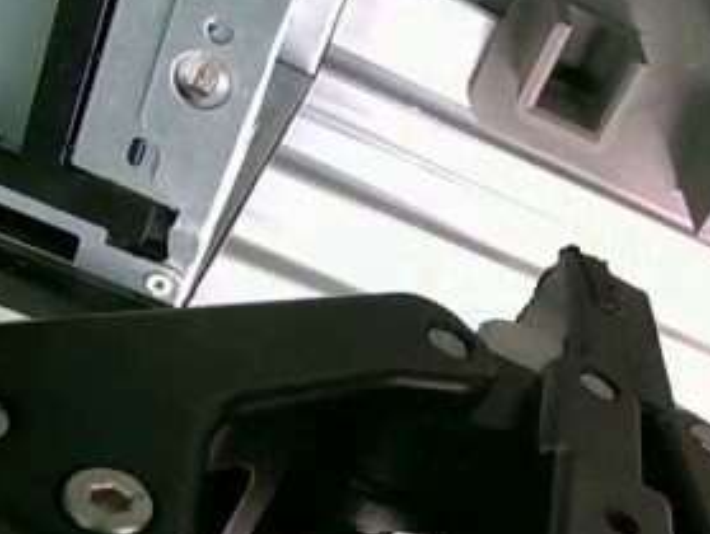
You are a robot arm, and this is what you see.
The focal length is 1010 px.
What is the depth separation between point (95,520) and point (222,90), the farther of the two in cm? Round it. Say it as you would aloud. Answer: Ten centimetres
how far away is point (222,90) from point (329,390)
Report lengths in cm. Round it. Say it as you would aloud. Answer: Eight centimetres
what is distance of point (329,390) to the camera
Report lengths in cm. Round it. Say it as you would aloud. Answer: Ten centimetres
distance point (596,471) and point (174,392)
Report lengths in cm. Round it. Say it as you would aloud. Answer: Four centimetres
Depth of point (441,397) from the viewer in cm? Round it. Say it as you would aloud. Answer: Eleven centimetres
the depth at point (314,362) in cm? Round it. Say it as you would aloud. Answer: Ten centimetres
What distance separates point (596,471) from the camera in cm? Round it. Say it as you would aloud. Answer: Ten centimetres
